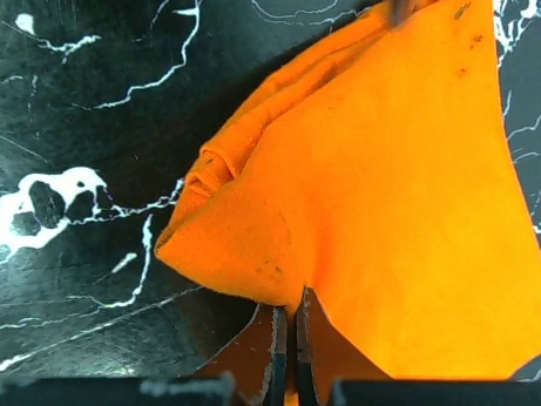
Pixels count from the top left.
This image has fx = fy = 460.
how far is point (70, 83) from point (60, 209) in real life 1.8 in
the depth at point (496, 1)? 10.1 in
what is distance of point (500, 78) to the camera 10.5 in
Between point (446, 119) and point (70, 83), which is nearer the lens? point (70, 83)
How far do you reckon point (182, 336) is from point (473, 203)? 6.6 in
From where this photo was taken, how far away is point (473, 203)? 9.7 in
